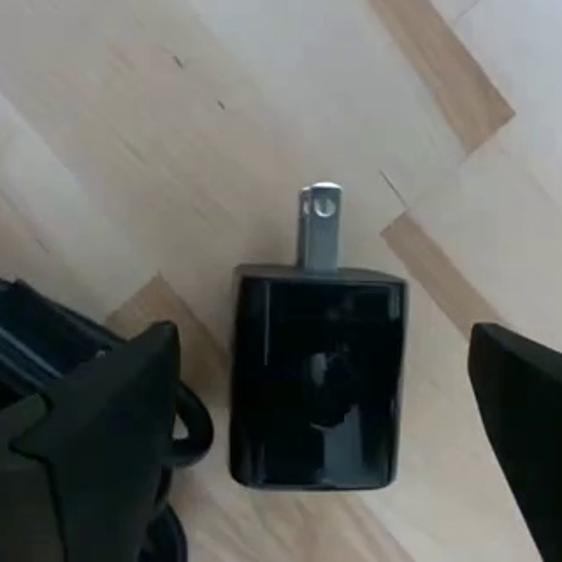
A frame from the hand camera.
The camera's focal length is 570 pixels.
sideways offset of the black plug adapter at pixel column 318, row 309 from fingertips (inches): left 0.1
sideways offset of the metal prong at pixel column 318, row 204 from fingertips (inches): left 0.1
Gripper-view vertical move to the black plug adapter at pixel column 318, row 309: up
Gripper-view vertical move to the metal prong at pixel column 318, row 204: up
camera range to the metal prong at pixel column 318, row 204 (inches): 4.2
